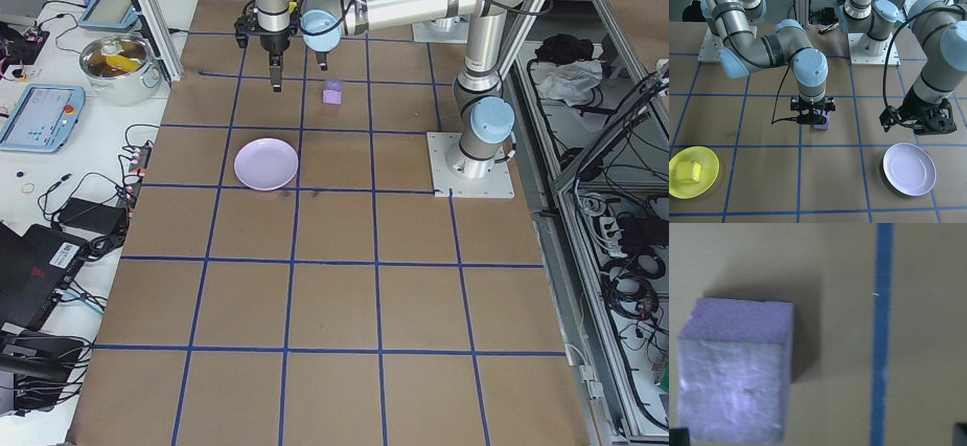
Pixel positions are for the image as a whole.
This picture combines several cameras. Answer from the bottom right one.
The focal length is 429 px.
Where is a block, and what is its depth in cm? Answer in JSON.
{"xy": [736, 373], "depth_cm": 22.4}
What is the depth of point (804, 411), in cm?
29.6
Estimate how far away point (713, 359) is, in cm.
22.2
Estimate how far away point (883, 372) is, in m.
0.283
